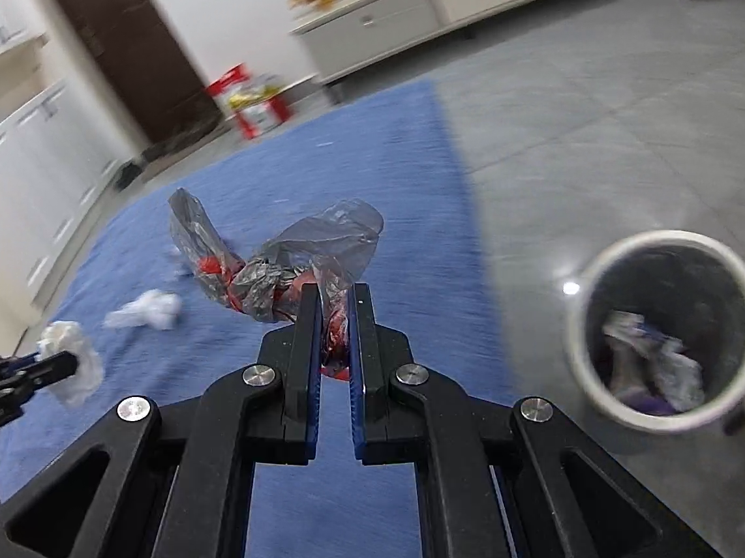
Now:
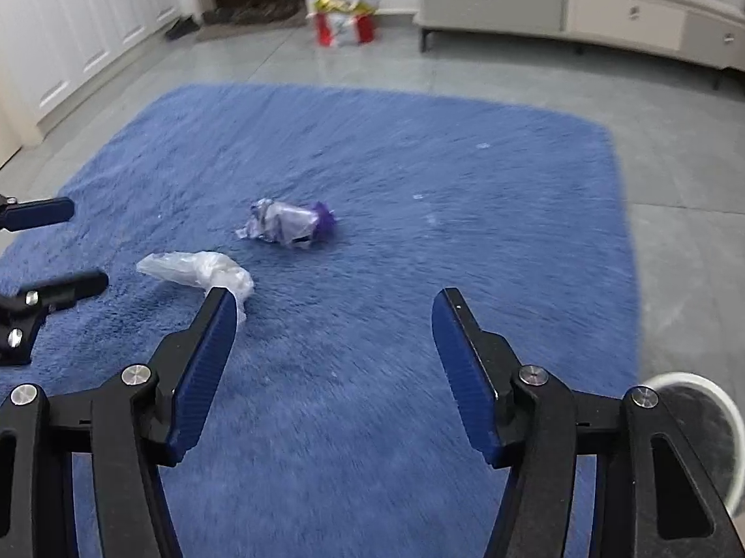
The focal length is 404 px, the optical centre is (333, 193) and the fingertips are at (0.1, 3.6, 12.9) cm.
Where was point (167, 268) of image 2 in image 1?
[125, 316]
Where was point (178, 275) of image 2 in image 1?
[133, 318]
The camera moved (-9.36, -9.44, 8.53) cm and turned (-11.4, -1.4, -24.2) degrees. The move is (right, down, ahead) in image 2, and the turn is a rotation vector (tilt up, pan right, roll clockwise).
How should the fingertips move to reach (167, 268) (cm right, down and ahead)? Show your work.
Match in image 1: (125, 316)
Lens distortion: significant, but it mostly cancels in the depth
Corrected for the turn = (125, 316) rotated by (11.4, 1.4, 24.2) degrees = (126, 144)
Parallax in y = 144 - 268 = -124 px
Pixels from centre = 144 - 193 = -49 px
Depth = (focal length * move down - pixels from centre * move ahead) / parallax = (404 * (-9.44) - (-49) * 8.53) / (-124) = (-3813.76 - (-417.97)) / (-124) = -3395.79 / (-124) = 27.4 cm
Right of the camera ≈ -12.1 cm
Down from the camera ≈ 5.5 cm
Offset = (right, down, depth) - fingertips = (-12.1, 5.5, 27.4) - (0.1, 3.6, 12.9) = (-12.2, 1.9, 14.5) cm
Would closing now pinch that exact spot? no
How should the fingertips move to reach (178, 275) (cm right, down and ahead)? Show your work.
Match in image 1: (133, 318)
Lens distortion: significant, but it mostly cancels in the depth
Corrected for the turn = (133, 318) rotated by (11.4, 1.4, 24.2) degrees = (133, 149)
Parallax in y = 149 - 275 = -126 px
Pixels from centre = 149 - 193 = -44 px
Depth = (focal length * move down - pixels from centre * move ahead) / parallax = (404 * (-9.44) - (-44) * 8.53) / (-126) = (-3813.76 - (-375.32)) / (-126) = -3438.44 / (-126) = 27.3 cm
Right of the camera ≈ -11.2 cm
Down from the camera ≈ 6.0 cm
Offset = (right, down, depth) - fingertips = (-11.2, 6.0, 27.3) - (0.1, 3.6, 12.9) = (-11.3, 2.4, 14.4) cm
Would closing now pinch that exact spot? no
